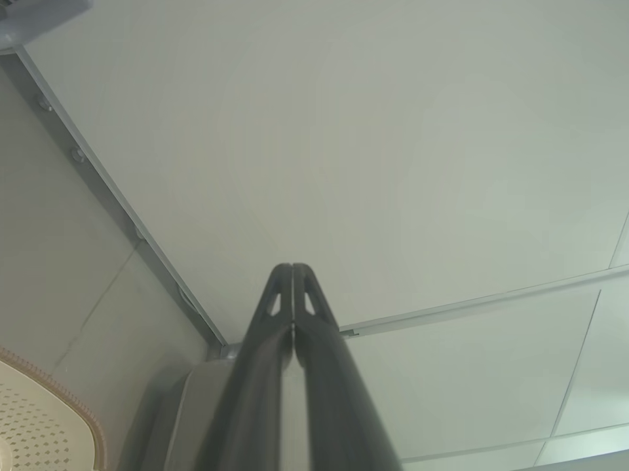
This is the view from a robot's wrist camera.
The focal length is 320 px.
[INFO] the point at [563, 162] distance to camera (metres): 0.65
[INFO] the point at [541, 264] camera range (metres): 0.83
[INFO] the point at [432, 448] distance from viewpoint (metres): 1.45
[INFO] farther from viewpoint the point at [434, 218] vs the point at [559, 98]: point at [434, 218]
[INFO] camera-nearest of the point at [257, 48] and the point at [114, 264]: point at [257, 48]
[INFO] 3D dist the point at [257, 48] to the point at [114, 264] (metres): 0.54
